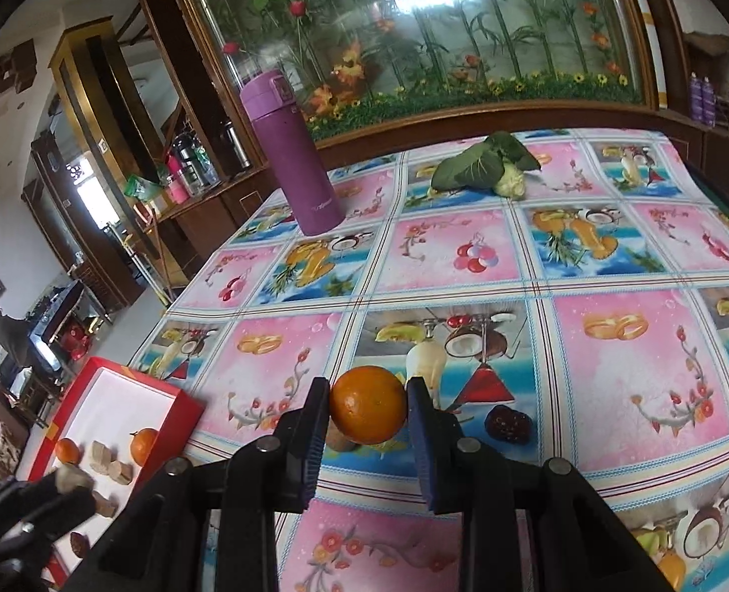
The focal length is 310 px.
Q: In this picture, how far from the camera is the spot at column 183, row 88? No need to be exact. Tell me briefly.
A: About 109 centimetres from the camera.
Q: i need the depth for the spot at column 244, row 190
No need to be exact. Tell me briefly.
A: About 137 centimetres.
Q: Please give distance of the spot at column 481, row 412 from the spot at column 475, row 112. No need to be exact. Answer in a sentence.
A: I get 113 centimetres.
Q: What's the distance to the spot at column 305, row 73 from the camera position? No need to be exact. Answer in a sentence.
A: It's roughly 105 centimetres from the lens.
Q: What distance is the spot at column 475, row 112 from the camera at? No need to be exact. Answer in a sentence.
A: Its depth is about 93 centimetres.
Q: Straight-line distance, the spot at column 183, row 88 to the spot at column 244, row 190? No need to be exact. Tell me briefly.
A: About 69 centimetres, straight-line.
Q: Work out how far the spot at column 481, row 412 is from the camera's viewpoint. No need to be exact. Tell me briefly.
A: About 16 centimetres.
